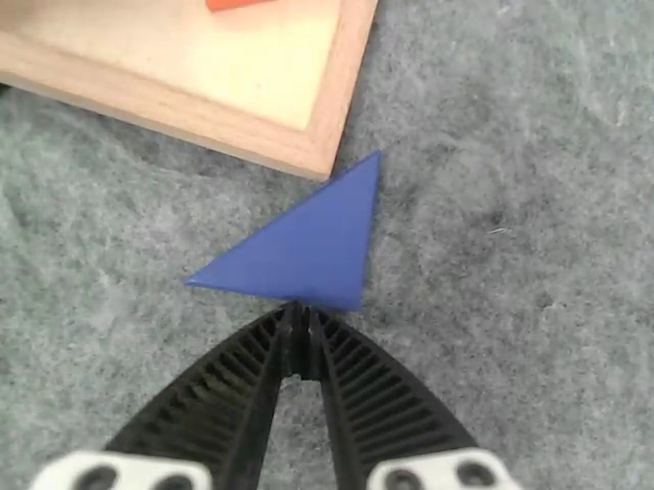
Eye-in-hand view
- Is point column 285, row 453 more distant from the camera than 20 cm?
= Nope
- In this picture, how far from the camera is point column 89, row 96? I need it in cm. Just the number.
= 12.4
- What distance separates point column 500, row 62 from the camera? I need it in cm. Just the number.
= 15.6
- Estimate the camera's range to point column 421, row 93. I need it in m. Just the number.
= 0.150
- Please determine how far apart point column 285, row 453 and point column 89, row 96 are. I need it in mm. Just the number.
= 111
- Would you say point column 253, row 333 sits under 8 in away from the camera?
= Yep
